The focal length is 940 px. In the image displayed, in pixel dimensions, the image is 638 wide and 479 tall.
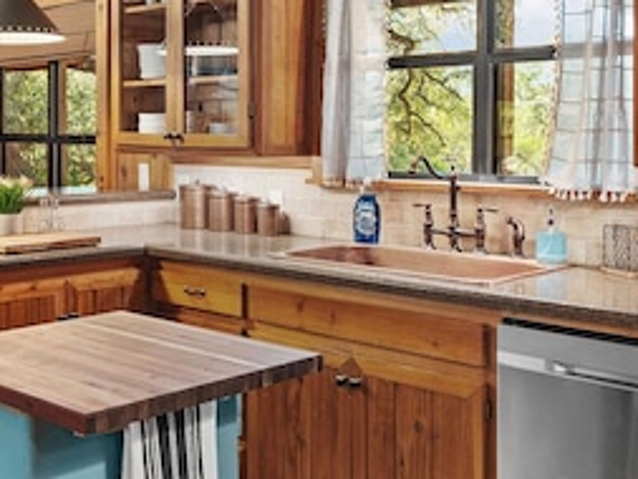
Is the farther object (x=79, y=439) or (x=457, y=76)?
(x=457, y=76)

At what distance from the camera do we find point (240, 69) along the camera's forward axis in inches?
149

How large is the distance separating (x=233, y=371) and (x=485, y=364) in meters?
1.10

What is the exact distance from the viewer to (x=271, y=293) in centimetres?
331

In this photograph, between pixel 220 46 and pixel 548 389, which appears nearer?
pixel 548 389

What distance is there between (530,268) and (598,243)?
24cm

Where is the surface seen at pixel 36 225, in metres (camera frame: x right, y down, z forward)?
(-1.21, -0.06, 3.96)

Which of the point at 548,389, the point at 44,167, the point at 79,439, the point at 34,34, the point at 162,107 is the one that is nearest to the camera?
the point at 79,439

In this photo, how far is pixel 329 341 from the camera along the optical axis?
316cm

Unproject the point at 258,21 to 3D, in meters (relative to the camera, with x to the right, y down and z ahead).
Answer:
(-0.24, -0.88, 3.73)

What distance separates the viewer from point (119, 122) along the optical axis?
4295mm

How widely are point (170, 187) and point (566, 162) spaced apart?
2.12 meters

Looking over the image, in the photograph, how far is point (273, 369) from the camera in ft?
6.38

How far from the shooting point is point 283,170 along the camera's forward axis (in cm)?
416

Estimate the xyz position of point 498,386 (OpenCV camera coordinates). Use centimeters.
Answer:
(49, 40, 277)

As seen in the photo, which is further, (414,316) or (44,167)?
(44,167)

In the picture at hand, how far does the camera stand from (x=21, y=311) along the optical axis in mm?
3388

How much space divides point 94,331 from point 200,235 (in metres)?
1.86

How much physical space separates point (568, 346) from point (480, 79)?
4.41 ft

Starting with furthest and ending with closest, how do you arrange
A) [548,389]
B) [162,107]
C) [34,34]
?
[162,107] → [34,34] → [548,389]

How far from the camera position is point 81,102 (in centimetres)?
500

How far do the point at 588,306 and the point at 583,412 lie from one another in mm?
276

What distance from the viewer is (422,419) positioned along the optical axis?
296 centimetres
